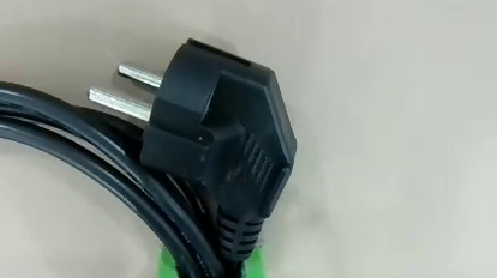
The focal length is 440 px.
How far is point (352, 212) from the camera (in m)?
0.149
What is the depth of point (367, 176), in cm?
14.3
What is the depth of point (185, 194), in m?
0.130
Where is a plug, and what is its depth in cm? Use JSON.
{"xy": [217, 133], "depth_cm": 10.5}
